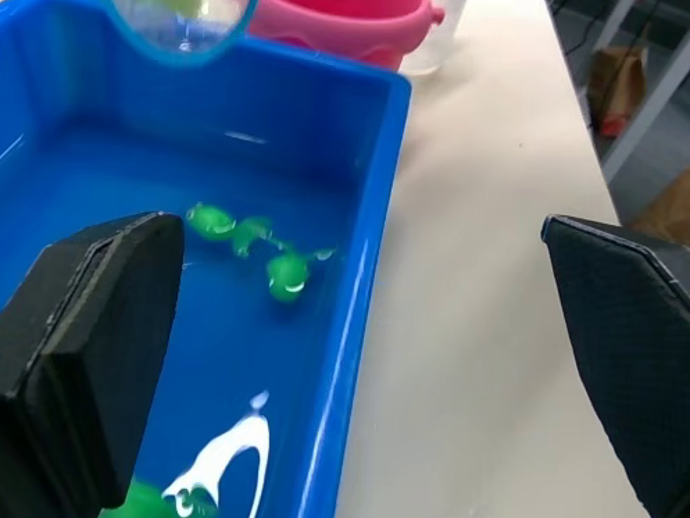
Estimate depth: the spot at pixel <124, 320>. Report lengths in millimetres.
About 67 mm.
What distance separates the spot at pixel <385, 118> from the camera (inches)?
9.6 in.
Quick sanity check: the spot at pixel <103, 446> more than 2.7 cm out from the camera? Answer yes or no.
Yes.
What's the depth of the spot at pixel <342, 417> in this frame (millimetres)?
It's about 149 mm away.
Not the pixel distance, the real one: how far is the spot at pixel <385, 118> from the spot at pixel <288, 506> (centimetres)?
Roughly 17.0 cm in a straight line.
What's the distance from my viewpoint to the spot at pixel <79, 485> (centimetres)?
Somewhere near 6.4 cm.
